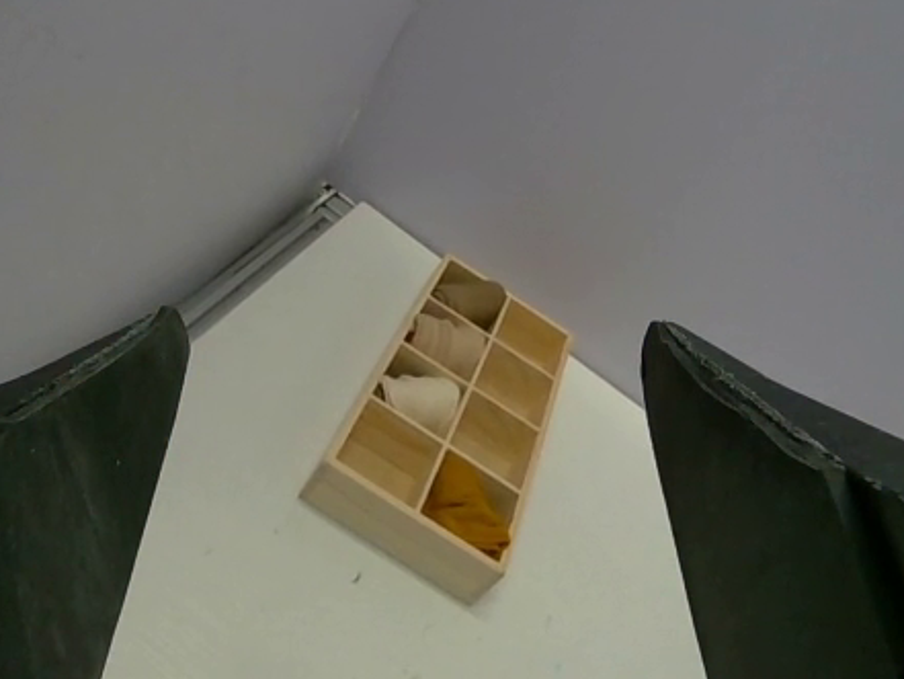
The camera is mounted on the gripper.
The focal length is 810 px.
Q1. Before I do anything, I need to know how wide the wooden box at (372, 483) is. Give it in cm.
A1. The wooden box at (372, 483): about 15.9 centimeters.

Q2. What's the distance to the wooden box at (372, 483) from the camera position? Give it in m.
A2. It's roughly 0.619 meters from the lens.

